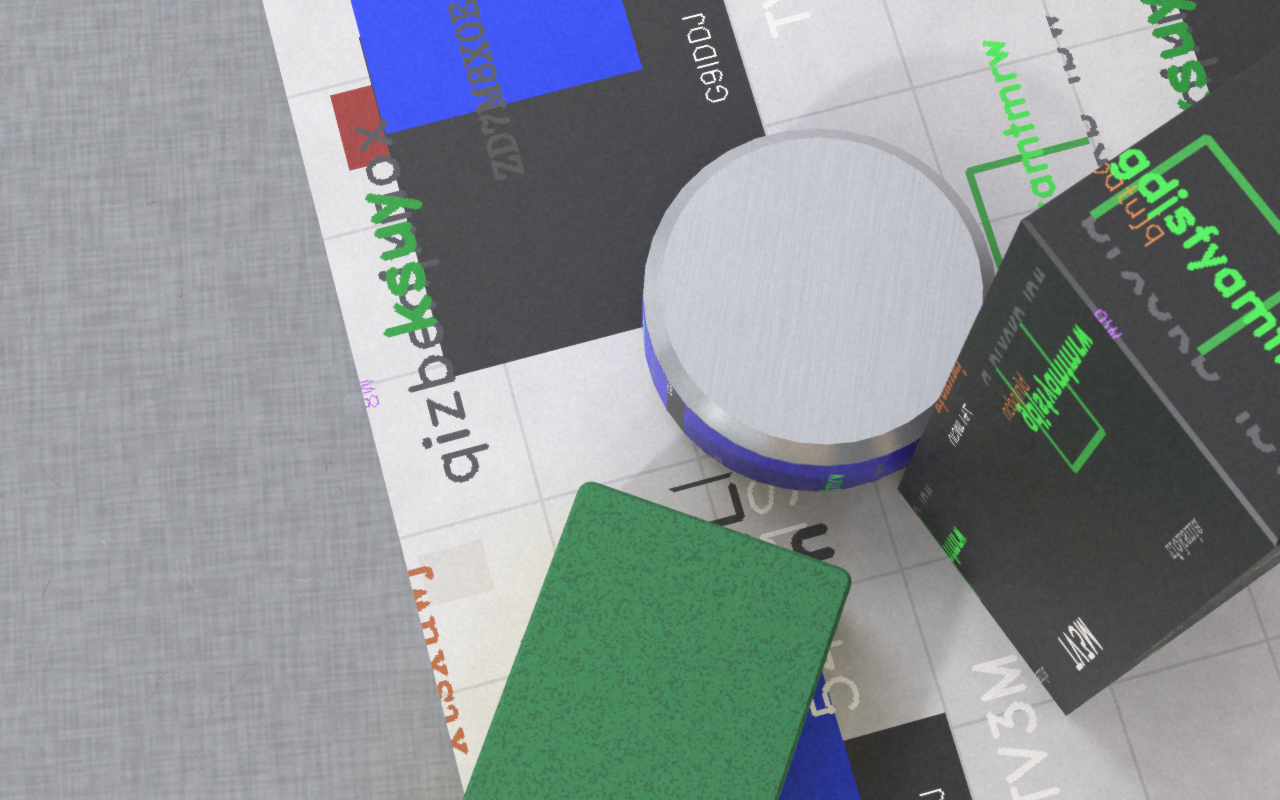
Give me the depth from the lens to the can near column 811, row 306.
56.7 cm
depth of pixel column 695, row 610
54.5 cm
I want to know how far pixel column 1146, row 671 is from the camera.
57.9 cm
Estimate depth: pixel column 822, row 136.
58.0 cm
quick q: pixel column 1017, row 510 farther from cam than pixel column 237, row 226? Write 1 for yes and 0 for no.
0
